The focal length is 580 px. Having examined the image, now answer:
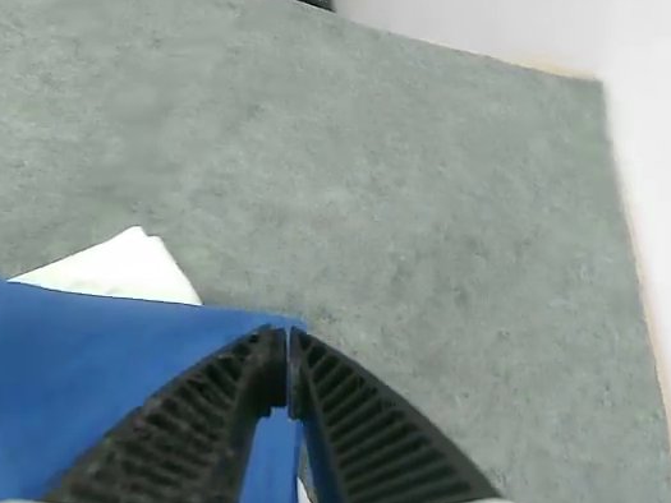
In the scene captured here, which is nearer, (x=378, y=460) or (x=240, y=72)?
(x=378, y=460)

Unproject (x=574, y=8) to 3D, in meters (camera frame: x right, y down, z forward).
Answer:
(0.215, -0.220, 0.534)

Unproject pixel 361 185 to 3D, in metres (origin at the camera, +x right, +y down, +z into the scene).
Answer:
(0.018, -0.045, 0.400)

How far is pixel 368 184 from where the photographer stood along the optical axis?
15.83 inches

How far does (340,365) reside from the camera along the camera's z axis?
0.373 feet

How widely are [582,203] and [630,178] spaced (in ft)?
0.16

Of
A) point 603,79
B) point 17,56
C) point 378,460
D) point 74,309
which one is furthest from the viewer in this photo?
point 603,79

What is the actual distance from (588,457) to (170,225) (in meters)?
0.32

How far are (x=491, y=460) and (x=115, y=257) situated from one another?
0.861 feet

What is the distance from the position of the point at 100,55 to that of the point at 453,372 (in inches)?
11.95

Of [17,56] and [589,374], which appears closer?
[17,56]

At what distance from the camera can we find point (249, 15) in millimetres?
409

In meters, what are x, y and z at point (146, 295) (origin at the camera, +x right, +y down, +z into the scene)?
(-0.105, 0.025, 0.321)

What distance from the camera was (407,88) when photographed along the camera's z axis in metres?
0.44

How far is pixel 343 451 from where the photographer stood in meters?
0.09

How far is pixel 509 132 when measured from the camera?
18.02 inches

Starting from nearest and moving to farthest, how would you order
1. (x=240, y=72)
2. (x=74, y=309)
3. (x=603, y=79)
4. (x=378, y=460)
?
1. (x=378, y=460)
2. (x=74, y=309)
3. (x=240, y=72)
4. (x=603, y=79)

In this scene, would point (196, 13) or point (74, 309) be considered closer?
point (74, 309)

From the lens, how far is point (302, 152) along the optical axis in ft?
1.29

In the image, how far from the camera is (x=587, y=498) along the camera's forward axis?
38.8 centimetres

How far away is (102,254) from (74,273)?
18 mm

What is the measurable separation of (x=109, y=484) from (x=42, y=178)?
0.29 metres

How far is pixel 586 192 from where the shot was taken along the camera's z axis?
466mm
